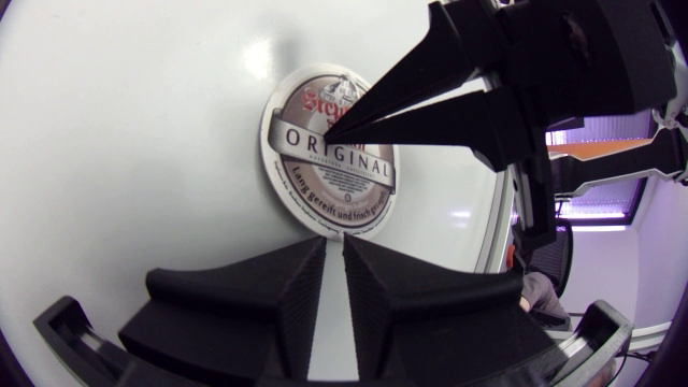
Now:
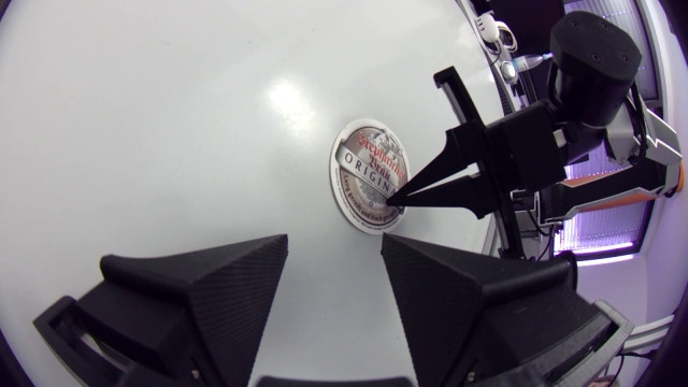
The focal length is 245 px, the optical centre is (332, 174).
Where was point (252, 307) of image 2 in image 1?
on the gripper
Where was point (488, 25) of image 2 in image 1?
out of view
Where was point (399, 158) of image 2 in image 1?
hidden
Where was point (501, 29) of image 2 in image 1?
out of view
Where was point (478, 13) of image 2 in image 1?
out of view
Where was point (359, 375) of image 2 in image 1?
out of view
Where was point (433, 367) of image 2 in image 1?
on the gripper
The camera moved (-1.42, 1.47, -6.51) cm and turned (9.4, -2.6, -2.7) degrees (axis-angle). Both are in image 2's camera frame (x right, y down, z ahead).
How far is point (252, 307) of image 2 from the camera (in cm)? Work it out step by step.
In image 1: it moves with the camera, so can't triangulate
Depth by eye ≈ 8.5 cm
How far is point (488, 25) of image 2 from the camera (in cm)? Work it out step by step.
In image 1: out of view, so can't triangulate
Depth by eye ≈ 70.5 cm
